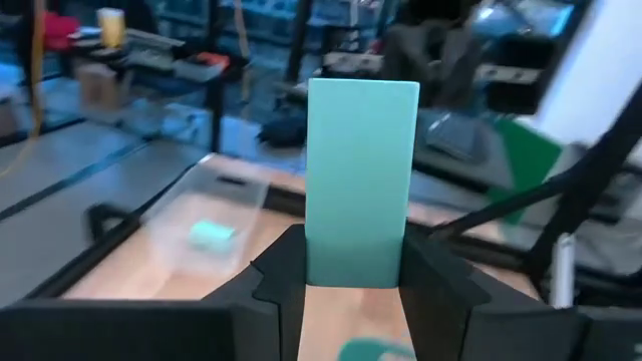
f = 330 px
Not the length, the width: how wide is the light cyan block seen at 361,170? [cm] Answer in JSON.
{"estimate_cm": 3.0}
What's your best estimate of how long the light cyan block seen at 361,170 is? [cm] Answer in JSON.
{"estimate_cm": 6.2}
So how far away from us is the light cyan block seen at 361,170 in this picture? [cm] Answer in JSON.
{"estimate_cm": 9.5}
